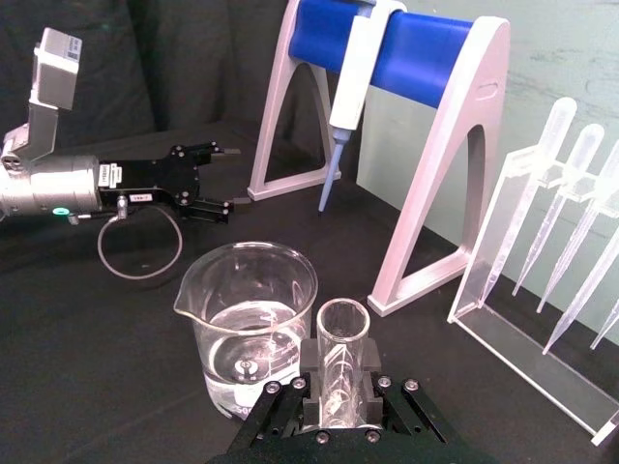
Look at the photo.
The scene depth at point (195, 116) is 83.0 centimetres.
A straight line from point (330, 197) to point (319, 191) would be 2.4 centimetres long.
The estimated depth of point (556, 66) from the camera is 60.2 centimetres.
Weighing point (319, 191) against point (248, 121) for camera distance, the nearer is point (319, 191).
